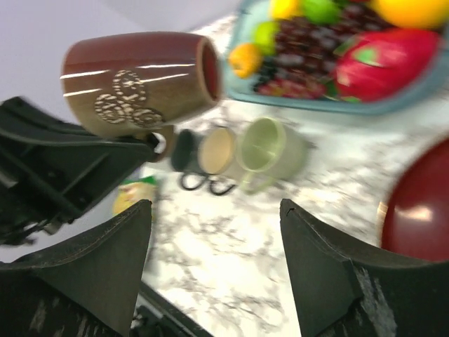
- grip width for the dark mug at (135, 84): 9.4 cm
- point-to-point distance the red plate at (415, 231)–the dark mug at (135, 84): 35.5 cm
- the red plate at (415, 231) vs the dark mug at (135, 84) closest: the dark mug
